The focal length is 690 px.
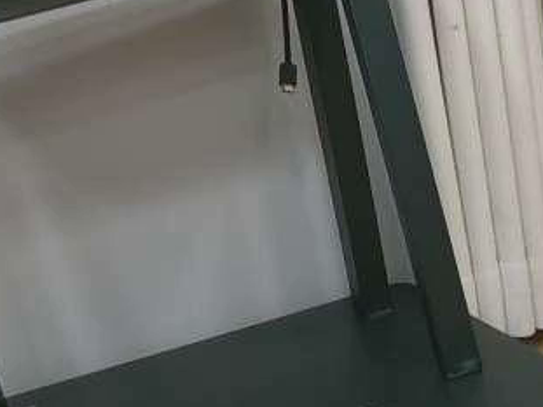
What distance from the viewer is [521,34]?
0.873 metres

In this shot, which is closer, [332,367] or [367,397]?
[367,397]

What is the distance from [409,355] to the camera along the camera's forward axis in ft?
2.617

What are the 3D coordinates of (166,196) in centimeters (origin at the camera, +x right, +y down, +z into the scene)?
(-14.6, -0.9, 94.2)

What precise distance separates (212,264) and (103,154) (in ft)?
0.714

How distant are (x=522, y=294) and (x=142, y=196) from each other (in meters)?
0.512

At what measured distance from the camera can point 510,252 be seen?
0.909 metres

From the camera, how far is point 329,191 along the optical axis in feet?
3.016

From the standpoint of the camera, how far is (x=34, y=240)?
2.963 ft

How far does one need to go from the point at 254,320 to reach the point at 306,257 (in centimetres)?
12.0

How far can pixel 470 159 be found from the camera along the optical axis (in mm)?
883

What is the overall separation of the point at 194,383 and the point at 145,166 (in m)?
0.300

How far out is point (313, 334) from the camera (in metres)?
0.905

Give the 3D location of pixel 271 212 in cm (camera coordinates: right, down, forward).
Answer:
(-0.2, 1.4, 98.5)

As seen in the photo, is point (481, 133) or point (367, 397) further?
point (481, 133)

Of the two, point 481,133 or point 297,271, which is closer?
point 481,133

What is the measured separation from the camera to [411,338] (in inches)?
33.04
